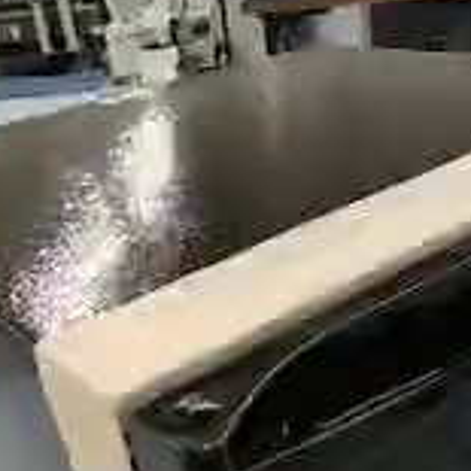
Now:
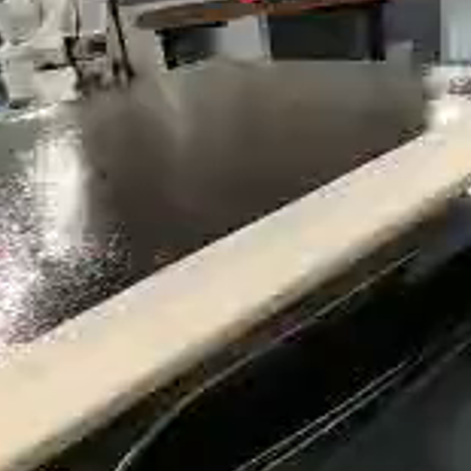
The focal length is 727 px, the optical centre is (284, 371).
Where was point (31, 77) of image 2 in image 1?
[136, 55]
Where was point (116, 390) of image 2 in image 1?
[240, 333]
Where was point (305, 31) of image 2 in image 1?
[408, 22]
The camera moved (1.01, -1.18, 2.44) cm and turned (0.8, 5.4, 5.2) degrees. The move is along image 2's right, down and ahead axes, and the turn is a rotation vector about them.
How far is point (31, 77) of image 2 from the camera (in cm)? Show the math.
In image 1: (136, 55)
Lens distortion: small
Without the rotation = (136, 55) rotated by (-0.8, -5.4, -5.2) degrees = (36, 77)
Shift in x = 36 − 31 = 5 px, too small to triangulate
Depth by eye ≈ 285.2 cm
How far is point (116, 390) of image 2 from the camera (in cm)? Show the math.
In image 1: (240, 333)
Lens distortion: small
Without the rotation = (240, 333) rotated by (-0.8, -5.4, -5.2) degrees = (168, 350)
Shift in x = 168 − 116 = 52 px
Pixels from centre = 168 − 284 = -116 px
Depth = (focal length × move right − pixels from centre × move ahead) / shift = (727 × 1.01 − (-116) × 2.44) / 52 = (734.27 − (-283.04)) / 52 = 1017.31 / 52 = 19.6 cm
